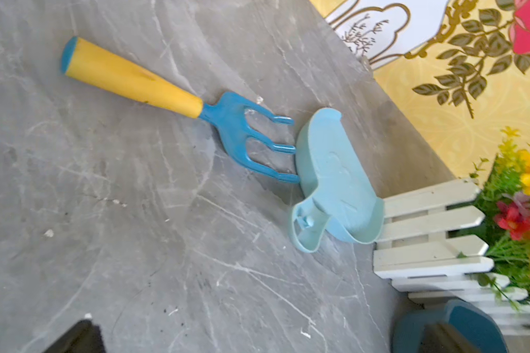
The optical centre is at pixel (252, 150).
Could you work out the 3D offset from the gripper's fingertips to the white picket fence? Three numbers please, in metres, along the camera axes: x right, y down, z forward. (0.175, 0.060, 0.252)
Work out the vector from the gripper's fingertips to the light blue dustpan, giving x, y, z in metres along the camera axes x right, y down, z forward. (0.084, -0.047, 0.313)
